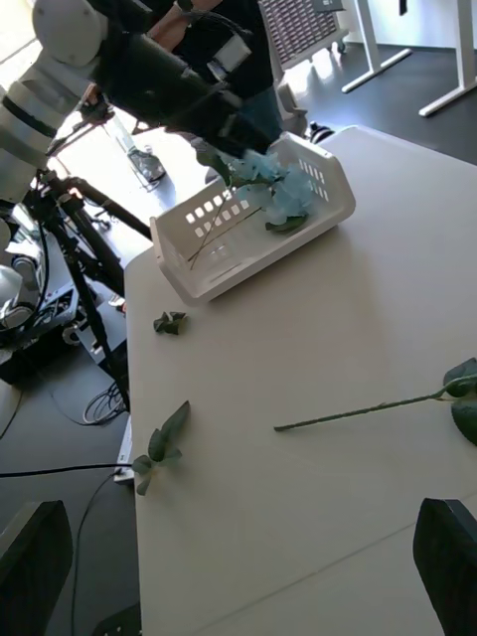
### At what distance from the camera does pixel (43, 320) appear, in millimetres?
2496 mm

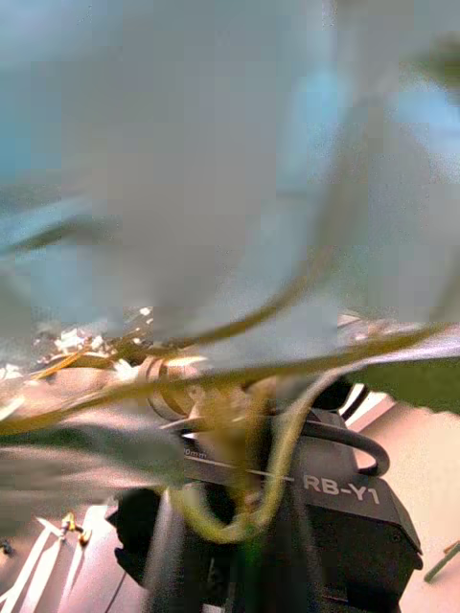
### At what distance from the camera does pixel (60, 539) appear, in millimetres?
2794 mm

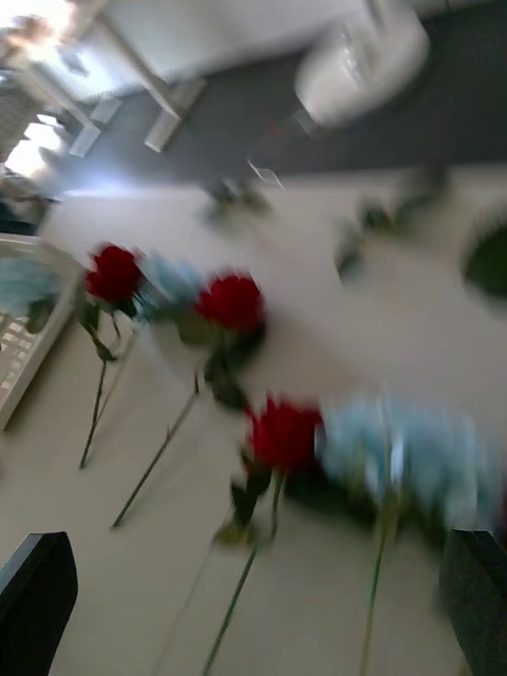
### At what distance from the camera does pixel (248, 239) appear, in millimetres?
579 mm

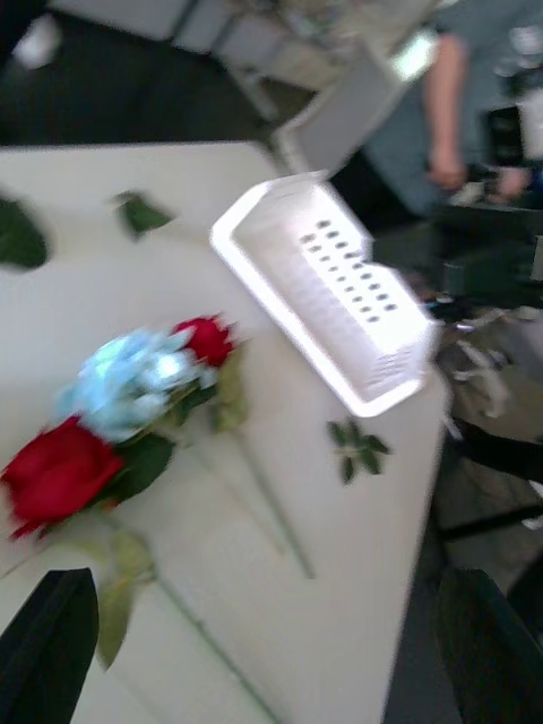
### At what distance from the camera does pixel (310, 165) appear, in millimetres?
1998 mm

